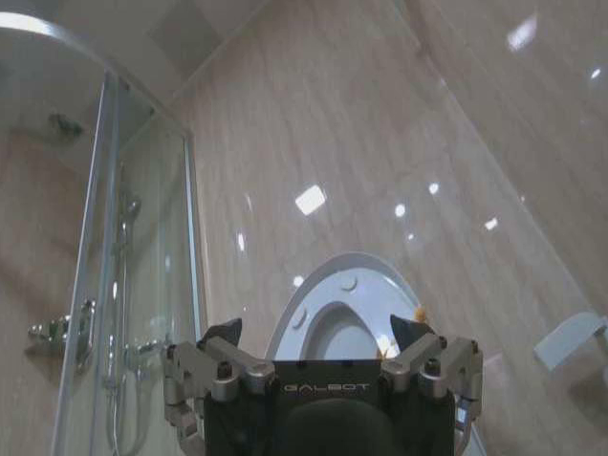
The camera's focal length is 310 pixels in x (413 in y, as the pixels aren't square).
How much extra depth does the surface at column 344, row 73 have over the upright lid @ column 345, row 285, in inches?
approx. 23.8 in

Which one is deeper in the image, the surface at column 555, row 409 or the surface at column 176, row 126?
the surface at column 176, row 126

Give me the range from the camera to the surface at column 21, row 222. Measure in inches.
approx. 62.2 in

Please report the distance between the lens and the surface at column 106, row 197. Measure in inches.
approx. 42.3 in

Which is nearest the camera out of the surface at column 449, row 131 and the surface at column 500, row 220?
the surface at column 500, row 220

